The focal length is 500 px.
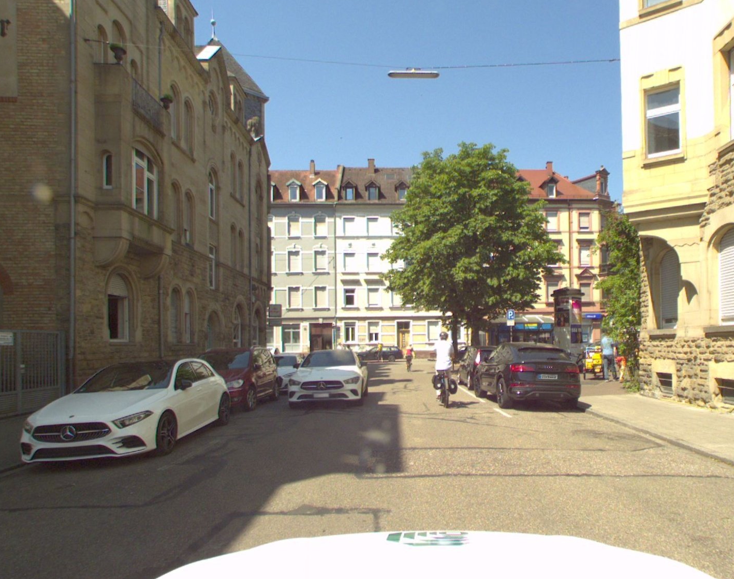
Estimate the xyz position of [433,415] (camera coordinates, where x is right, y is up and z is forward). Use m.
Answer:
(1.42, -2.59, 10.15)

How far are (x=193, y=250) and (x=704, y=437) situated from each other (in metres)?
18.8

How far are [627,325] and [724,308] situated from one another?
3.72m

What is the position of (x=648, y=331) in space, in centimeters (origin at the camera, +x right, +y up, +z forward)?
(761, -110, 1273)

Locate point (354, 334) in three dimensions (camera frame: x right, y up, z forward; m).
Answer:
(-1.06, -4.61, 51.01)

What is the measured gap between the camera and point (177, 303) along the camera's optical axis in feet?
65.9

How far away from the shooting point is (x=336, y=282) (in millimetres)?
51342

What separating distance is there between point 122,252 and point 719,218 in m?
14.9

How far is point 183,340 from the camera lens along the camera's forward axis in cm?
2011

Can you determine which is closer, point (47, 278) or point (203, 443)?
point (203, 443)

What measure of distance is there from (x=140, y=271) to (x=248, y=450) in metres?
11.3

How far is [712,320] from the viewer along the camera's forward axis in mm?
10168

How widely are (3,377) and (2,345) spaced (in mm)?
2613

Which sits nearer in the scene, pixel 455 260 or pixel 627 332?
pixel 627 332

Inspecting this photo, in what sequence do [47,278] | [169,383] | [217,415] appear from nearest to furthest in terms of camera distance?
[169,383]
[217,415]
[47,278]

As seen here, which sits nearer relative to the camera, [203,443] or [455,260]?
[203,443]

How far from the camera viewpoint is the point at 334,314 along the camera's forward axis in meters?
51.0

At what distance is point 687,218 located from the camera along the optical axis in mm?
10965

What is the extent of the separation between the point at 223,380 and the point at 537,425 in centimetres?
640

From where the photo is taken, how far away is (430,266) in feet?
74.0

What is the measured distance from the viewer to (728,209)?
9824 mm

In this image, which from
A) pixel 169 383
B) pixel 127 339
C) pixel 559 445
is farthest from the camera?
pixel 127 339

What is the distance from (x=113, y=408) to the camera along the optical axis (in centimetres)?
728
